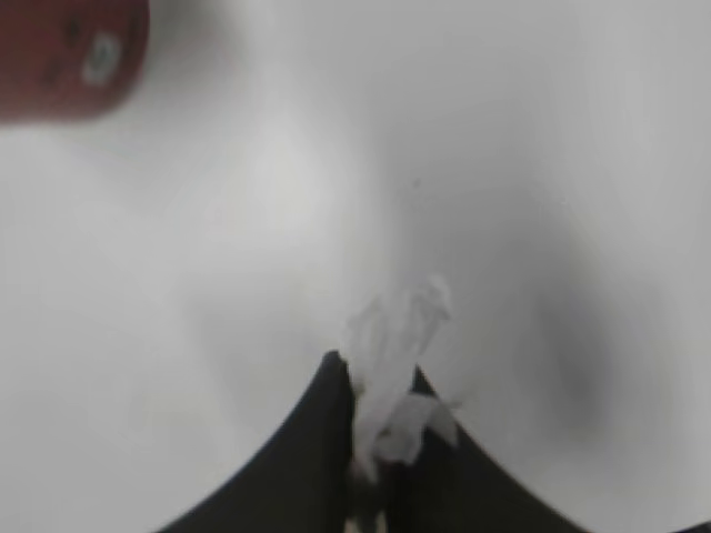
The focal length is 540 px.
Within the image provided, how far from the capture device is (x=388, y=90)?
16.7 centimetres

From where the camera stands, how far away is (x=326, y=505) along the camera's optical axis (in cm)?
6.6

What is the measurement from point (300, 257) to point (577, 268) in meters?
0.092

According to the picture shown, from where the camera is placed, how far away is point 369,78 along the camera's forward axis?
166 mm

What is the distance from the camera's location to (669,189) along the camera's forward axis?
17.5 centimetres

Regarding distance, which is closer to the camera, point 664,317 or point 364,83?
point 364,83

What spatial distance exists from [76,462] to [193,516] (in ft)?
0.539

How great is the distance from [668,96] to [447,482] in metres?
0.148

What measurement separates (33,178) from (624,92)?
18.4 centimetres

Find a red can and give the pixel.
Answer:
[68, 57]

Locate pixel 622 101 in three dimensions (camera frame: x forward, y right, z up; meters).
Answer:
(0.167, 0.081, 0.045)

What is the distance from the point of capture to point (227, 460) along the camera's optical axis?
0.199 metres

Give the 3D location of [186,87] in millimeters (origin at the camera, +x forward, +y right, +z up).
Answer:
(166, -51, 49)

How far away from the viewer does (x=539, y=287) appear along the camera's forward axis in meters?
0.184

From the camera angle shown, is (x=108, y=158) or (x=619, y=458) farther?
(x=619, y=458)

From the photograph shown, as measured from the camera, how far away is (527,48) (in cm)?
16.4

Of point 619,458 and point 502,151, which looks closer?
point 502,151

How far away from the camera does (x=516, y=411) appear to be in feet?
0.642
